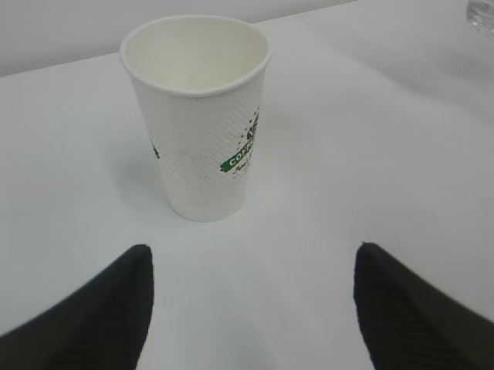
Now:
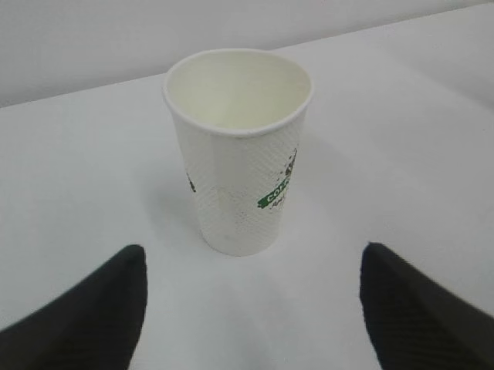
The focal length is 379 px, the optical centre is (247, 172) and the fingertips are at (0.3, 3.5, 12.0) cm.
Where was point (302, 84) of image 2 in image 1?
[259, 47]
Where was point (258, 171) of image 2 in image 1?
[218, 133]
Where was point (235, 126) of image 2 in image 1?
[193, 88]
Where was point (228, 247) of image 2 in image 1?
[194, 214]
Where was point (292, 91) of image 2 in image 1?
[250, 54]
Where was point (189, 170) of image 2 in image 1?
[151, 136]
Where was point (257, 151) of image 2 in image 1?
[216, 112]
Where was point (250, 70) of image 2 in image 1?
[210, 37]
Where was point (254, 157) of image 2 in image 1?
[213, 119]
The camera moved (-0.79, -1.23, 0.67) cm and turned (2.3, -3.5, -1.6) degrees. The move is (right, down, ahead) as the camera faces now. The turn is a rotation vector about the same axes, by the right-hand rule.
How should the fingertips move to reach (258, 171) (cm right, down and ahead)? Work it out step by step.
Same point in image 1: (218, 133)
Lens distortion: small
With the camera's turn undone = (218, 133) rotated by (-2.3, 3.5, 1.6) degrees = (242, 148)
Disparity in y = 148 - 171 = -23 px
Pixels from centre = 148 - 172 = -24 px
Depth = (focal length × move down - pixels from centre × move ahead) / disparity = (379 × (-1.23) - (-24) × 0.67) / (-23) = (-466.17 - (-16.08)) / (-23) = -450.09 / (-23) = 19.6 cm
Right of the camera = (x - centre x) × depth / focal length = (258 - 247) × 19.6 / 379 = 0.6 cm
Down from the camera = (y - centre y) × depth / focal length = (171 - 172) × 19.6 / 379 = -0.1 cm
Offset = (right, down, depth) - fingertips = (0.6, -0.1, 19.6) - (0.3, 3.5, 12.0) = (0.3, -3.6, 7.6) cm
If I closed now, would that point be between the fingertips? no
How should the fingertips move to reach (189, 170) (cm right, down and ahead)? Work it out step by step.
Same point in image 1: (151, 136)
Lens distortion: small
With the camera's turn undone = (151, 136) rotated by (-2.3, 3.5, 1.6) degrees = (176, 149)
Disparity in y = 149 - 170 = -21 px
Pixels from centre = 149 - 172 = -23 px
Depth = (focal length × move down - pixels from centre × move ahead) / disparity = (379 × (-1.23) - (-23) × 0.67) / (-21) = (-466.17 - (-15.41)) / (-21) = -450.76 / (-21) = 21.5 cm
Right of the camera = (x - centre x) × depth / focal length = (189 - 247) × 21.5 / 379 = -3.3 cm
Down from the camera = (y - centre y) × depth / focal length = (170 - 172) × 21.5 / 379 = -0.1 cm
Offset = (right, down, depth) - fingertips = (-3.3, -0.1, 21.5) - (0.3, 3.5, 12.0) = (-3.6, -3.6, 9.5) cm
If I closed now, would that point be between the fingertips? no
